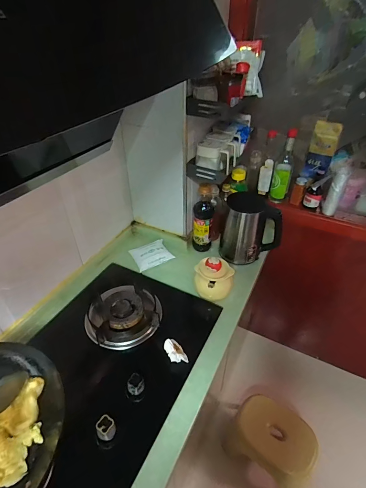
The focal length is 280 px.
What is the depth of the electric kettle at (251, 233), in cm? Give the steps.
Endpoints: (247, 191), (247, 264)
Actual size ≈ 26.1 cm
Size in pixels = 264 - 191 = 73 px
Distance from the camera = focal length · actual size / size in pixels = 280 · 26.1 / 73 = 100.1 cm
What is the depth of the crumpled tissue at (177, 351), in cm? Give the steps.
Endpoints: (166, 339), (187, 363)
Actual size ≈ 8.4 cm
Size in pixels = √((187 - 166)² + (363 - 339)²) = 32 px
Distance from the camera = focal length · actual size / size in pixels = 280 · 8.4 / 32 = 73.5 cm
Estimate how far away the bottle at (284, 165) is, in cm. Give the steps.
Endpoints: (291, 129), (276, 202)
Actual size ≈ 29.3 cm
Size in pixels = √((291 - 276)² + (202 - 129)²) = 75 px
Distance from the camera = focal length · actual size / size in pixels = 280 · 29.3 / 75 = 109.4 cm
